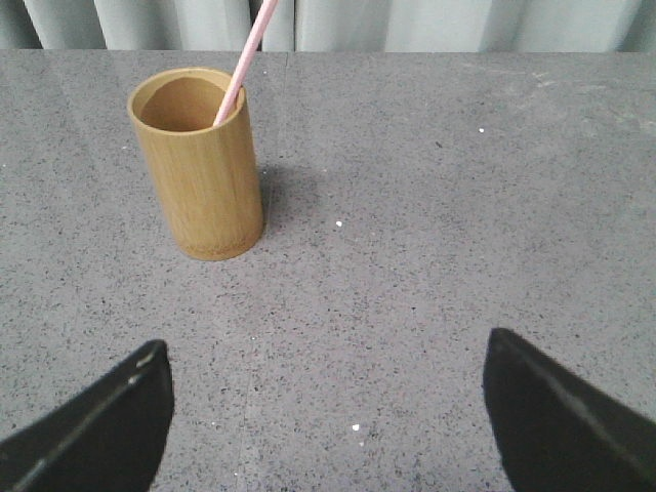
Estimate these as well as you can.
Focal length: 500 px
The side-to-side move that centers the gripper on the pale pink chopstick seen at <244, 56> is 58 millimeters left.
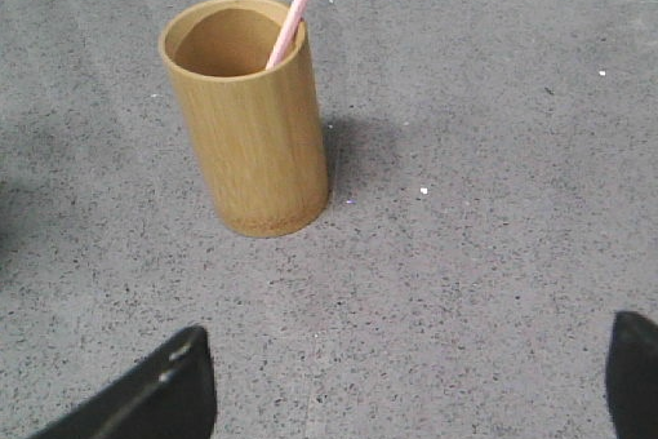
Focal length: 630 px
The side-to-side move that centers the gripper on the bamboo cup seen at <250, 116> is 86 millimeters left.
